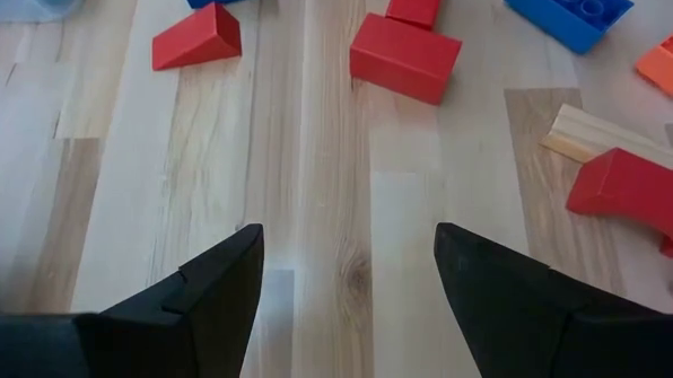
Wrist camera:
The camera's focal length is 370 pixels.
Sliding the blue block at (564, 0) over to the orange block at (654, 66) would move it in the image in this vertical direction: down.
Vertical direction in the photo, the red wedge block at (413, 7) to the orange block at (654, 66): down.
The blue block at (564, 0) is out of line with the gripper, and to fix that it must be moved in the image to the left.
Carrying the red wedge block at (413, 7) to the orange block at (654, 66) means a horizontal move to the right in the frame.
